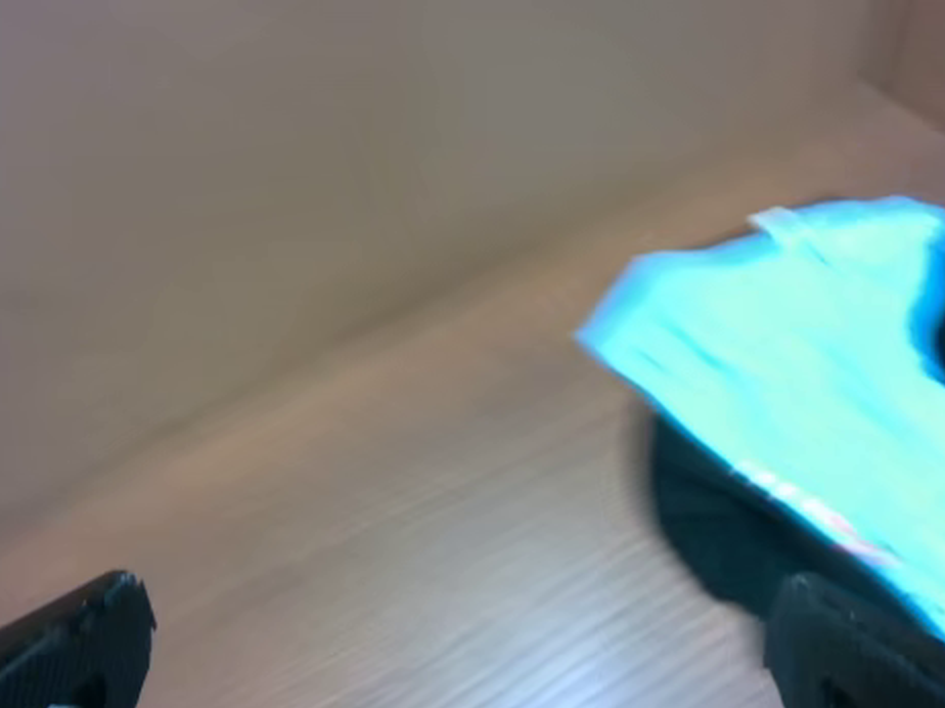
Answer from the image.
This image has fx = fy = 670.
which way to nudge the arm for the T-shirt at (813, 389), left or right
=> right
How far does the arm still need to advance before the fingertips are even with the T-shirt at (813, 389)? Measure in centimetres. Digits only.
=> 30.6
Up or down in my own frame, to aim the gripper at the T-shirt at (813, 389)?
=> down
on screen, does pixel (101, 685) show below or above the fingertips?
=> below
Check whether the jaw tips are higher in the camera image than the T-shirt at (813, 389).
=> no
